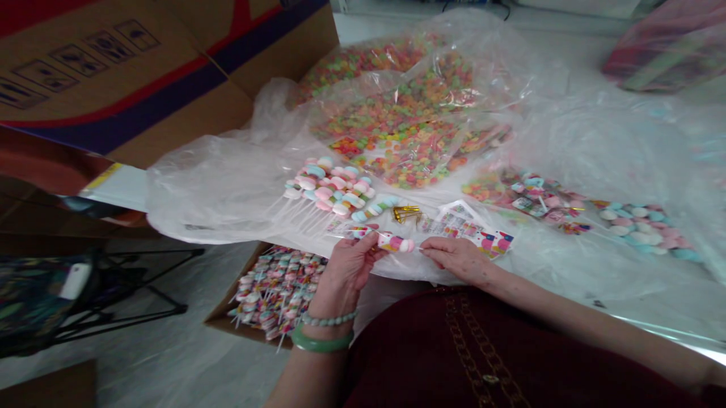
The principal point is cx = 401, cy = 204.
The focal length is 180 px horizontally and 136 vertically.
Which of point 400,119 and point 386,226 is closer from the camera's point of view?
point 386,226

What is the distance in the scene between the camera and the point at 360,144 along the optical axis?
43.3 centimetres

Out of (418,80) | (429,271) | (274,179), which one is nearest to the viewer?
(429,271)

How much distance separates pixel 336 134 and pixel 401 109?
17.7 centimetres

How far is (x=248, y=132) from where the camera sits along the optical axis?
35.4cm

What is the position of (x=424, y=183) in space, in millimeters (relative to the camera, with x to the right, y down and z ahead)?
(49, -59, 386)

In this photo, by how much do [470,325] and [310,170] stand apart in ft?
1.242

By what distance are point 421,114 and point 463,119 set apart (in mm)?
104

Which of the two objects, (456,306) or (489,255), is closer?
(456,306)

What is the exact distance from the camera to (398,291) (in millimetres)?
361

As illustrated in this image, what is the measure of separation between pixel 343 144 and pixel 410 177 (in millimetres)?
190

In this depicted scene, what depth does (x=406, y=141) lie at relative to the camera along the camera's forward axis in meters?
0.442

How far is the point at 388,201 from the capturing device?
14.40 inches

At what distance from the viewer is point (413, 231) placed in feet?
1.167

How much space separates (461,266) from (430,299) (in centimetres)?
12.7

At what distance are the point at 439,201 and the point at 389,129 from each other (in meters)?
0.267

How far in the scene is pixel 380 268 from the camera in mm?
315

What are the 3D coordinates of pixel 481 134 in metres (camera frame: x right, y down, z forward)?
(0.177, -0.205, 0.400)

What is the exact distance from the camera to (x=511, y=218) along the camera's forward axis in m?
0.352

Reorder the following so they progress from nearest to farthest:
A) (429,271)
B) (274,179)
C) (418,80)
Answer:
1. (429,271)
2. (274,179)
3. (418,80)

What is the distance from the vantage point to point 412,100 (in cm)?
43.3

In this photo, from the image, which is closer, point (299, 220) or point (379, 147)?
point (299, 220)

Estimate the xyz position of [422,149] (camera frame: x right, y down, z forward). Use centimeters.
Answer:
(4.9, -16.6, 41.6)
